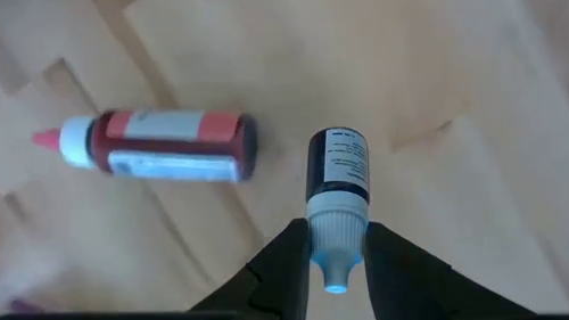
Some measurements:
Query: Compute the depth of the tiny white-capped bottle at pixel <337, 180> in camera coordinates.
[1] 74 millimeters
[2] 117 millimeters
Result: [2]
Query: Judging by the image, how wide do you think the tiny white-capped bottle at pixel <337, 180> is?
[1] 18 millimeters
[2] 32 millimeters
Result: [1]
